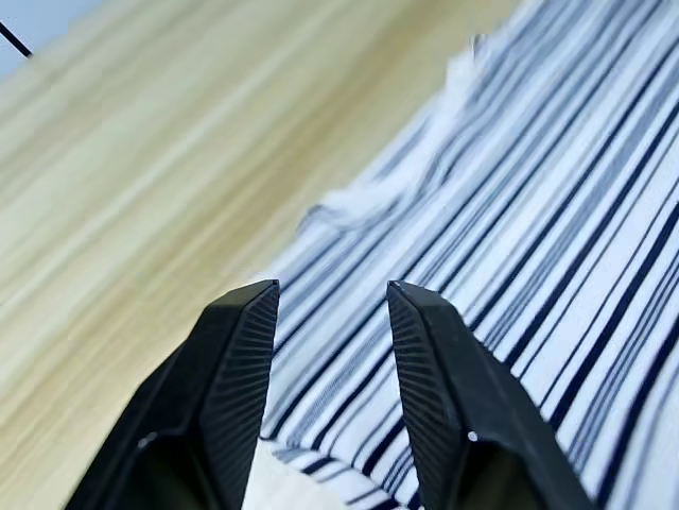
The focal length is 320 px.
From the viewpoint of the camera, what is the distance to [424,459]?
67 mm

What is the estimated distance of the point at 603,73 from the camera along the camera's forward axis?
221 mm

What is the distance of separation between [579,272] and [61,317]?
34.4 cm

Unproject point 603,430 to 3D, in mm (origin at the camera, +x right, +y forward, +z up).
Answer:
(113, 139, -68)

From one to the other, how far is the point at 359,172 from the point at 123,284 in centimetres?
19.3

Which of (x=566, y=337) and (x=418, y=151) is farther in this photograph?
(x=418, y=151)

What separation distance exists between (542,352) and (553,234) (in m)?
0.067

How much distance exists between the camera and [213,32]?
0.397 m

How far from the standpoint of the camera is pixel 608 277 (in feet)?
0.539

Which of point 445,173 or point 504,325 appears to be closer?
point 504,325

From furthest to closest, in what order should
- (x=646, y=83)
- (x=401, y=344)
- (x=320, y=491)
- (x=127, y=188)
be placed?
1. (x=127, y=188)
2. (x=646, y=83)
3. (x=320, y=491)
4. (x=401, y=344)

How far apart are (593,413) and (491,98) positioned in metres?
0.209

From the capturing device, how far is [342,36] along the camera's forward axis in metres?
0.309

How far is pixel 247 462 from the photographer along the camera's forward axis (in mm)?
72

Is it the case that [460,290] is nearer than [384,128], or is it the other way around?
[460,290]

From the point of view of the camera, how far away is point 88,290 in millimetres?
245

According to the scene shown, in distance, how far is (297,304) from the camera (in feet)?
0.639

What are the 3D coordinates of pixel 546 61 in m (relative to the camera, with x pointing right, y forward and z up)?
(0.151, 0.237, 0.157)

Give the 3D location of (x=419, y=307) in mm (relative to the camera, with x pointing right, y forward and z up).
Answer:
(18, 74, -8)

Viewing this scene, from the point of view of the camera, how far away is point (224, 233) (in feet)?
0.779

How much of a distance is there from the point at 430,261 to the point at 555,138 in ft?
0.388

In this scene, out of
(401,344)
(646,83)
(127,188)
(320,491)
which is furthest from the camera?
(127,188)

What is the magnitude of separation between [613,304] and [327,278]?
14.9 cm
